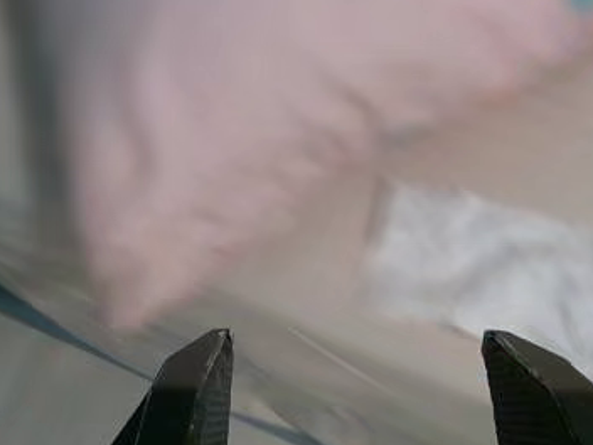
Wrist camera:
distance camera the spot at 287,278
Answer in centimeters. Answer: 38.4 centimeters
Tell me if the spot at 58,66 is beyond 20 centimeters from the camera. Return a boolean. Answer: True
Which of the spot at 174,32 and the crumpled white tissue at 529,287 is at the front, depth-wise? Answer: The spot at 174,32
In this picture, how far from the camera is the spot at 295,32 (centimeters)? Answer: 31.8 centimeters
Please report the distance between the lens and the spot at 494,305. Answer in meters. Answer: 0.387 meters
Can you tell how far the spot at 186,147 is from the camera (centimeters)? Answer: 30.6 centimeters
